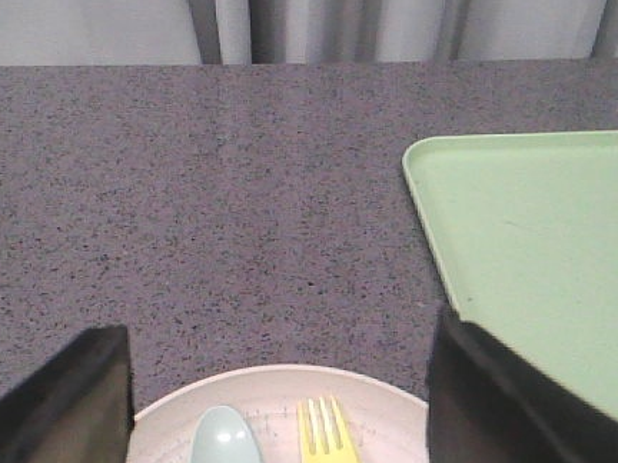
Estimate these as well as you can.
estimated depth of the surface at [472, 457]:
9.9 centimeters.
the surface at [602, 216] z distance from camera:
46.3 centimeters.
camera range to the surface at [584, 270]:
42.4 centimeters.
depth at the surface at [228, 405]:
33.1 centimeters.
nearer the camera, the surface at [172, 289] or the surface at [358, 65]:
The surface at [172, 289].
